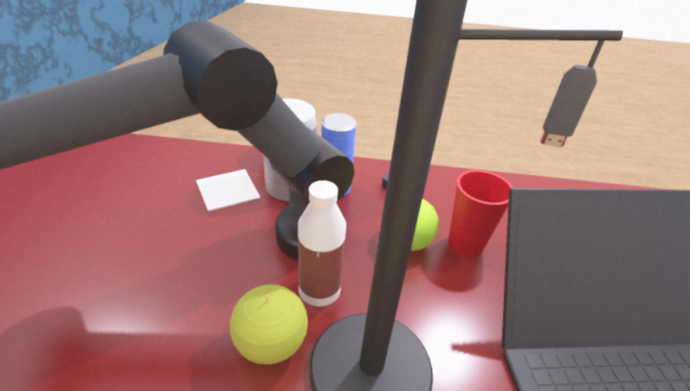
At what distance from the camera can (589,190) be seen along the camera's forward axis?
1.559ft

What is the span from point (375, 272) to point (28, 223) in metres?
0.552

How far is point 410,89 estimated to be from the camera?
24.7cm

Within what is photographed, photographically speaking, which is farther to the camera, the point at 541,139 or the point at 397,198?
the point at 397,198

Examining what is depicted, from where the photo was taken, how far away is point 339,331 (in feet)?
1.594

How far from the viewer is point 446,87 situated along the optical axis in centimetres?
24.7

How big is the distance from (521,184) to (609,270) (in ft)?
0.980

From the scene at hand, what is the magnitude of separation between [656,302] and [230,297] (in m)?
0.516

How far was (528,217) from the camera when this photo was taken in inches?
18.54

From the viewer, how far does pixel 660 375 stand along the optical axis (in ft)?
1.537

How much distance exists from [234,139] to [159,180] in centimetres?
179.6

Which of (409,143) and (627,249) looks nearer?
(409,143)

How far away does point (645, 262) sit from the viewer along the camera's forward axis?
489 millimetres

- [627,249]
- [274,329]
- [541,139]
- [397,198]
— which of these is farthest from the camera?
[627,249]

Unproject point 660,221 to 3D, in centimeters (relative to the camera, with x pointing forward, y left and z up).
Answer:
(48.6, -36.8, -3.0)

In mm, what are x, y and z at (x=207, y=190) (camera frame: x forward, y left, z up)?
(690, 228, 9)

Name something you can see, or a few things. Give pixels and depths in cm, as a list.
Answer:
- cup (476, 213): 55.0 cm
- plug (568, 105): 23.9 cm
- bottle (320, 246): 46.1 cm
- tile (227, 190): 69.3 cm

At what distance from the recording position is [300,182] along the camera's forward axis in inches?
19.63
